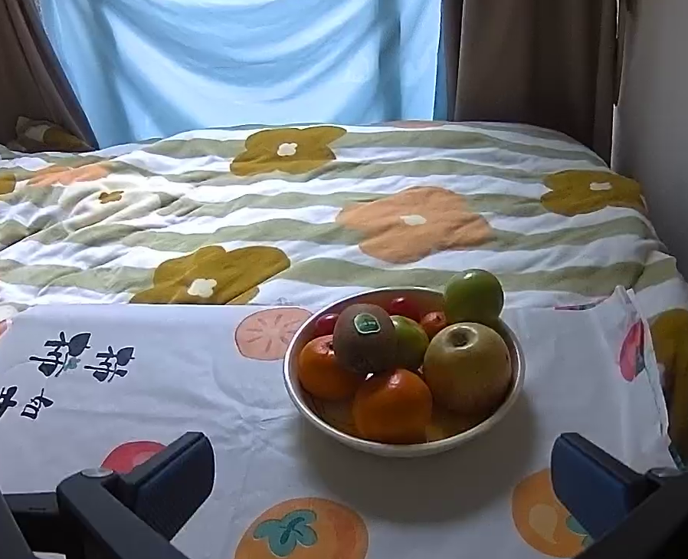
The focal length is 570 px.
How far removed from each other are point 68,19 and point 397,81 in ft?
3.661

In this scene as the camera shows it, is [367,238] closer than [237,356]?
No

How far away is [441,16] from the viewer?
1508mm

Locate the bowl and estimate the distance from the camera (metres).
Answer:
(512, 363), 0.457 metres

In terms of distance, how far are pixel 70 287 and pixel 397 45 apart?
3.892ft

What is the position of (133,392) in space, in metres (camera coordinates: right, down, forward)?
(-0.197, 0.103, 0.502)

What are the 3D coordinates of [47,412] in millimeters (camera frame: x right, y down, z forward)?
(-285, 122, 482)

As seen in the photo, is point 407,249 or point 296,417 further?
point 407,249

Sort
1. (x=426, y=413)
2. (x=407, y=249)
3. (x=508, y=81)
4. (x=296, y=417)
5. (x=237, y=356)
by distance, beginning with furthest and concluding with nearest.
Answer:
(x=508, y=81) → (x=407, y=249) → (x=237, y=356) → (x=296, y=417) → (x=426, y=413)

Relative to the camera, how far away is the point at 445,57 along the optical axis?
1575 millimetres

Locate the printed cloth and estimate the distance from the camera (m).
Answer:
[217,416], 0.470 m

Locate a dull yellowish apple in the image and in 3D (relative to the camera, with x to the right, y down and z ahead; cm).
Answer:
(466, 366), at (9.3, 6.6, 42.2)

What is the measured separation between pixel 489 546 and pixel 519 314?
265mm

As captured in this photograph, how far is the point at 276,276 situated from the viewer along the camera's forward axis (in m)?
0.954

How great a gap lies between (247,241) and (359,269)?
0.777ft

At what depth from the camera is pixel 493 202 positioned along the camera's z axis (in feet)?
3.680

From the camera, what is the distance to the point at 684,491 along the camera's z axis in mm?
77

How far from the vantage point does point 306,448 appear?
43.6 cm

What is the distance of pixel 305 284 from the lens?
0.922 meters

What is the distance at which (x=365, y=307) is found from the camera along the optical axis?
17.65 inches
